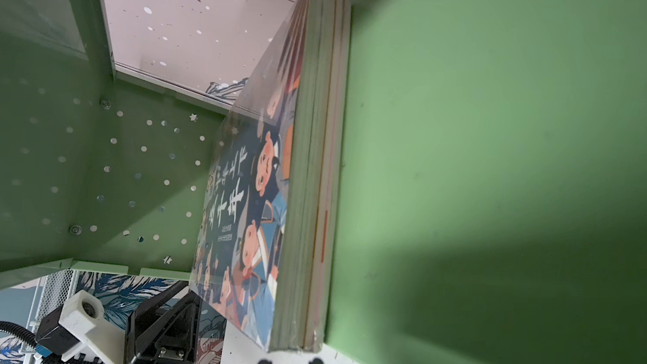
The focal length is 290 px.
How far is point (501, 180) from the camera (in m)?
0.073
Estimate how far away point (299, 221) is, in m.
0.129
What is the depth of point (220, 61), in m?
0.611
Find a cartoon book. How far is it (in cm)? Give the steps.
Position in the image: (262, 259)
Endpoints: (253, 340), (287, 17)
Span in the image = sqrt((287 - 253)^2 + (340 - 17)^2) = 325 px
Actual span: about 16.1 cm
Depth = focal length * actual span / span in the image = 290 * 16.1 / 325 = 14.4 cm
